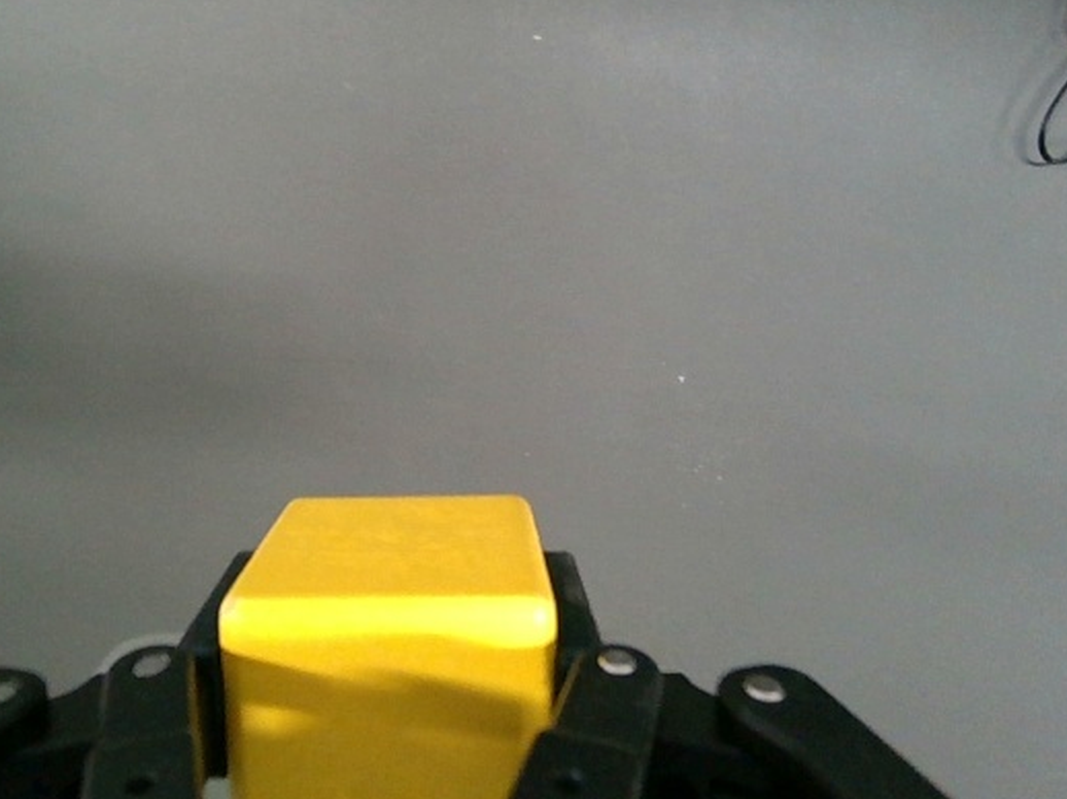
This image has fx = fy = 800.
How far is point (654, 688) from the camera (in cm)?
10.9
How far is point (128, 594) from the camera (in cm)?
63.7
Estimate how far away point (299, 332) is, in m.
0.575
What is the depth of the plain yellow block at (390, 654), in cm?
11.9
